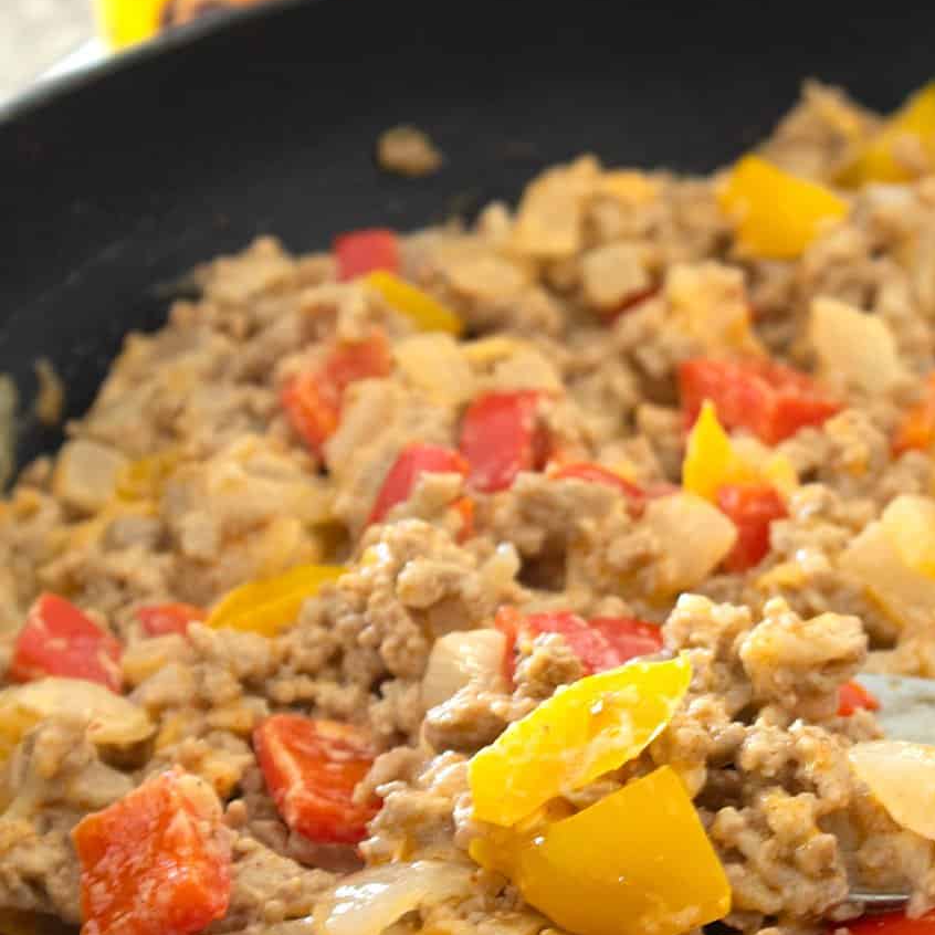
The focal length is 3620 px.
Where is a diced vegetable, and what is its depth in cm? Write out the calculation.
Position in the image: (624, 867)
Edges: (475, 847), (718, 862)
Apparent size = √((718 − 475)² + (862 − 847)²) = 243 px
Actual size ≈ 2.7 cm
Distance = focal length × actual size ÷ apparent size = 3620 × 2.7 ÷ 243 = 40.2 cm
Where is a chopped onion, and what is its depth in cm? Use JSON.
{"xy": [382, 904], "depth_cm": 41.4}
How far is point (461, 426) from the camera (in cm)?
52.0
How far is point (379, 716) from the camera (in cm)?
45.1
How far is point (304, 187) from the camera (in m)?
0.568
